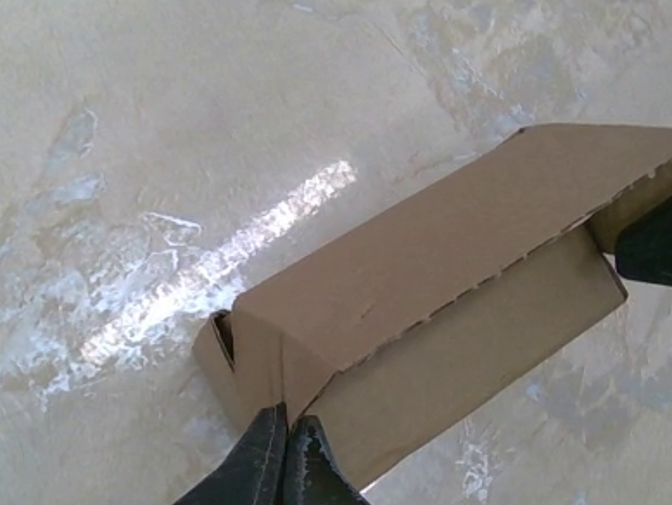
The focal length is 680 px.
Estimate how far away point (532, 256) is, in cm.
18.7
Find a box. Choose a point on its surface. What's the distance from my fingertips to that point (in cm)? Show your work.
Where the fingertips would meet: at (289, 428), depth ≈ 14.8 cm
Box: at (403, 324), depth ≈ 13.3 cm
Forward = object depth - fingertip depth = 13.3 - 14.8 = -1.5 cm
Right of the fingertips ≈ 2.3 cm
Down from the fingertips ≈ -2.3 cm
Straight-line distance = √(forward² + right² + down²) = √((-1.5)² + 2.3² + (-2.3)²) = 3.6 cm
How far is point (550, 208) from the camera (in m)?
0.153
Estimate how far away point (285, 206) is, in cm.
28.7
